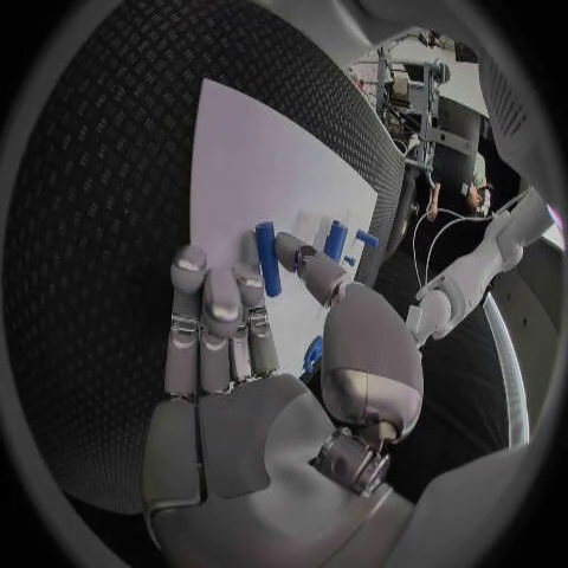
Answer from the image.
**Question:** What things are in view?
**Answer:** A grey robot hand, blue cylindrical pieces, a white board, a dark textured surface, and a robot arm and equipment in the background.

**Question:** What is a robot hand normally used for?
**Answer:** Grasping and handling objects

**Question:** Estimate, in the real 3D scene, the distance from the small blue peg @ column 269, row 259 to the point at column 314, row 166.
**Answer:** 9.7 cm

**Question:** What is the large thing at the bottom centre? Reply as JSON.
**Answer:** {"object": "robot hand"}

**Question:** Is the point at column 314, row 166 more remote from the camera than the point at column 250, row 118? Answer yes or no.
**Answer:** Yes

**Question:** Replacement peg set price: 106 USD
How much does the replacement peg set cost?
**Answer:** 106 USD

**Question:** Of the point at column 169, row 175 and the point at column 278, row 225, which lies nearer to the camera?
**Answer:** The point at column 169, row 175

